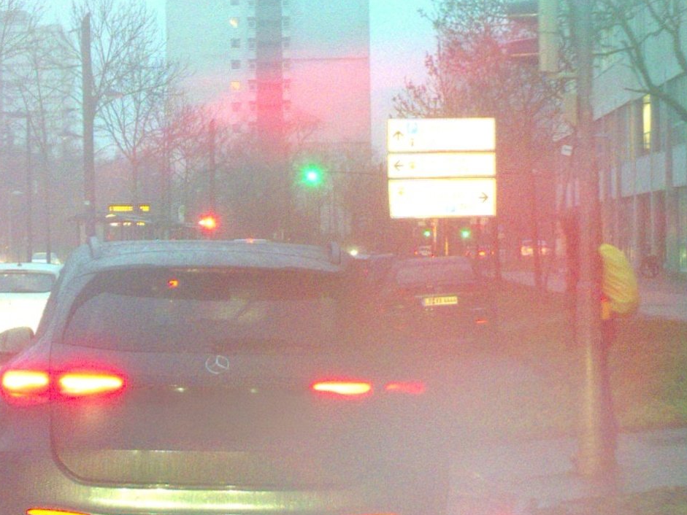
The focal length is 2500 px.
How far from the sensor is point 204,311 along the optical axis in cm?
900

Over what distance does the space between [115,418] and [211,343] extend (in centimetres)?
44

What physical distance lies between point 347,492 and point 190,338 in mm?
787

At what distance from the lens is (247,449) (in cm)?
898

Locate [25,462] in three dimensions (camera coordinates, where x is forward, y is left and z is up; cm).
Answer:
(892, 114, -73)

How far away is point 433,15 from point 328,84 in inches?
125

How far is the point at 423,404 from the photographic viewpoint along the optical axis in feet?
29.8

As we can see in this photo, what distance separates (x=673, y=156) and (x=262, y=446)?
55.3m

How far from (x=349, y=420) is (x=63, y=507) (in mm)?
1074

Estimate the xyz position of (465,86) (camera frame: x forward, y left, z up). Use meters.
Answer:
(63.93, -3.10, 4.34)

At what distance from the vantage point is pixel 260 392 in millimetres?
9007

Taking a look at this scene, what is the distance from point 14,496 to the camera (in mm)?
8900

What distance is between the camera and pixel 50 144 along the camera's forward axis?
8.93 meters

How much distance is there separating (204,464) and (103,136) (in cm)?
123

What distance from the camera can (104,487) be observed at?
351 inches

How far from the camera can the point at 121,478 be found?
8926mm

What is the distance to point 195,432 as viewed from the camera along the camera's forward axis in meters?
8.98

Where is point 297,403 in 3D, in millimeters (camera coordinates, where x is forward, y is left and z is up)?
(9011, 167, -520)
